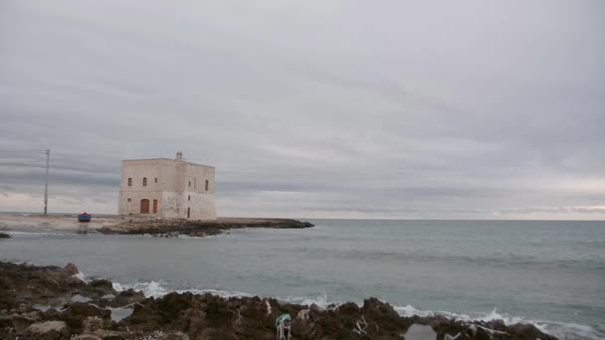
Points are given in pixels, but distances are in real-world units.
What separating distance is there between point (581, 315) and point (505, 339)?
4540 millimetres

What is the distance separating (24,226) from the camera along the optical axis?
34375 mm

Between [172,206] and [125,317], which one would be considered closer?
[125,317]

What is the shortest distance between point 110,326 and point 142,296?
3505 mm

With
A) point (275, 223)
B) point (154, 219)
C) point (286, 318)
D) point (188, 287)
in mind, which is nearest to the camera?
point (286, 318)

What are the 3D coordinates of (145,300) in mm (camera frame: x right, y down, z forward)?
(-3326, 2777, 9461)

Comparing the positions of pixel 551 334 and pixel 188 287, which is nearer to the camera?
pixel 551 334

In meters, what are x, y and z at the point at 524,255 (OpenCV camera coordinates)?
(13.97, 5.34, 28.00)

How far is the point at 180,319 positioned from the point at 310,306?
8.73 feet

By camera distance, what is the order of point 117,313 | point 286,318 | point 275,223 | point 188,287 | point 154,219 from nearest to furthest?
point 286,318 → point 117,313 → point 188,287 → point 154,219 → point 275,223

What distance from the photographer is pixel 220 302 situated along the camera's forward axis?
8852 mm

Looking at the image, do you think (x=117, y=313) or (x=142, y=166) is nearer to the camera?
(x=117, y=313)

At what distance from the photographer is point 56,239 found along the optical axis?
29.5 metres

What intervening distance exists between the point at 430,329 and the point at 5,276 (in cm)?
1151

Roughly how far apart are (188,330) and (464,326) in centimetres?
476

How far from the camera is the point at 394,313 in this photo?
866cm

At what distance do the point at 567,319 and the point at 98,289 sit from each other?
1153 cm

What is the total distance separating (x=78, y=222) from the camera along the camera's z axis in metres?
38.3

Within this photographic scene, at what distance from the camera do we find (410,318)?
875 centimetres

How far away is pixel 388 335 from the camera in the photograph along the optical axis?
25.6 ft

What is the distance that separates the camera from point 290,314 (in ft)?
27.1

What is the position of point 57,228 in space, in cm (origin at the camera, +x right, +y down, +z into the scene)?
(-1912, 454, 3475)

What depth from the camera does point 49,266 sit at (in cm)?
1550
